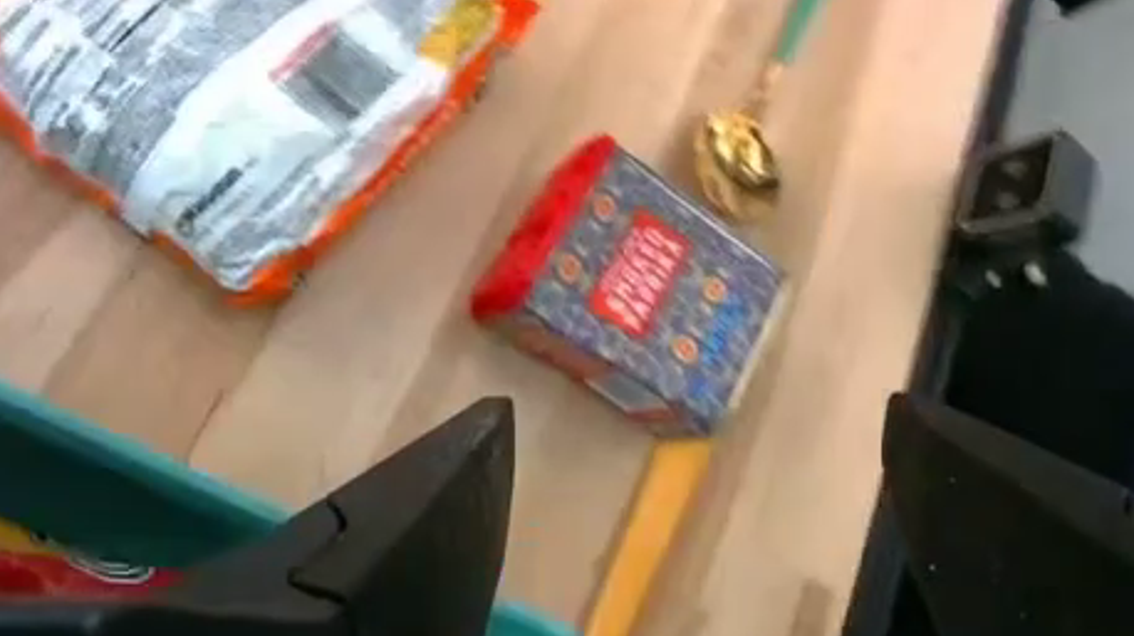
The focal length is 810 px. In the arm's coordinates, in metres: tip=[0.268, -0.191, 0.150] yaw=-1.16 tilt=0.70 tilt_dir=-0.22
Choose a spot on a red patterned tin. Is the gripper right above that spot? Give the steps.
Red patterned tin: pixel (637, 293)
Going straight down, the gripper lands at: (435, 438)
Gap right in the image: about 0.049 m
Gap up in the image: about 0.043 m
Image right, in the arm's axes = (cos(yaw), sin(yaw)) = (cos(-1.16), sin(-1.16)) = (0.399, -0.917)
Image up, in the arm's axes = (-sin(yaw), cos(yaw)) = (0.917, 0.399)
Move = gap right * image right + gap up * image up = 0.049 * (0.399, -0.917) + 0.043 * (0.917, 0.399) = (0.059, -0.028) m
Target = tip + move = (0.268, -0.191) + (0.059, -0.028) = (0.327, -0.219) m
Distance to move = sqrt(0.059^2 + (-0.028)^2) = 0.065 m
Lined up (within 0.02 m)? 0.065 >= 0.02, so no
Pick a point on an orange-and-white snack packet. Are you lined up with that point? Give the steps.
Orange-and-white snack packet: pixel (229, 45)
Going straight down, the gripper lands at: (435, 438)
Gap right in the image: about -0.068 m
Gap up in the image: about 0.101 m
Image right, in the arm's axes = (cos(yaw), sin(yaw)) = (cos(-1.16), sin(-1.16)) = (0.399, -0.917)
Image up, in the arm's axes = (-sin(yaw), cos(yaw)) = (0.917, 0.399)
Move = gap right * image right + gap up * image up = -0.068 * (0.399, -0.917) + 0.101 * (0.917, 0.399) = (0.065, 0.103) m
Target = tip + move = (0.268, -0.191) + (0.065, 0.103) = (0.333, -0.088) m
Distance to move = sqrt(0.065^2 + 0.103^2) = 0.122 m
Lined up (within 0.02 m)? 0.122 >= 0.02, so no
